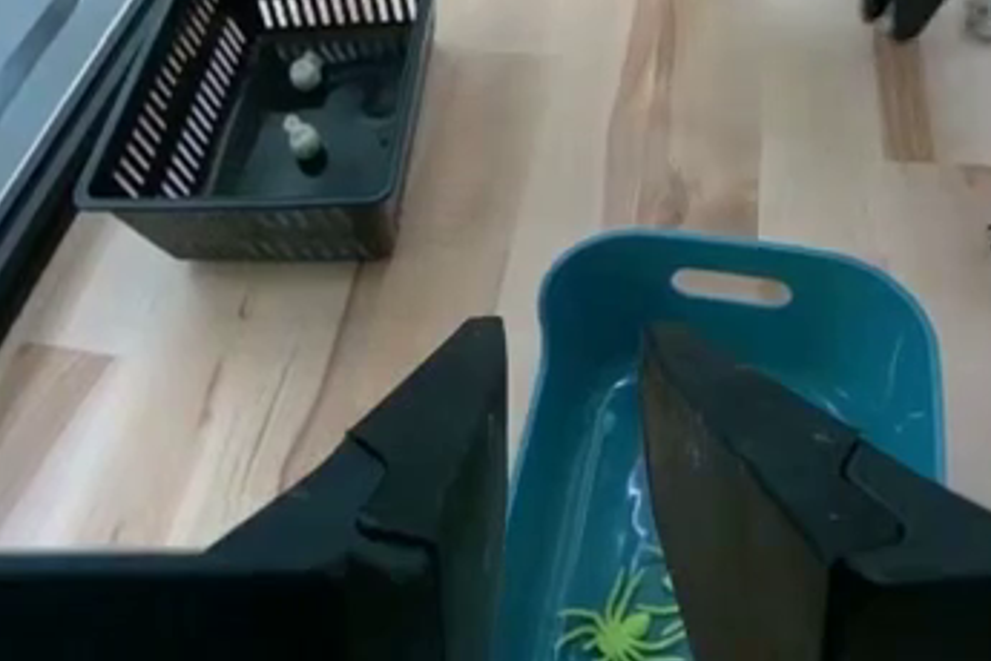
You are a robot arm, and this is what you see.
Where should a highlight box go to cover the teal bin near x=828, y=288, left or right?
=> right
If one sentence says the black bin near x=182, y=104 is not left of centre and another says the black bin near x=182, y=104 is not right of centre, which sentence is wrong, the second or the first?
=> the first
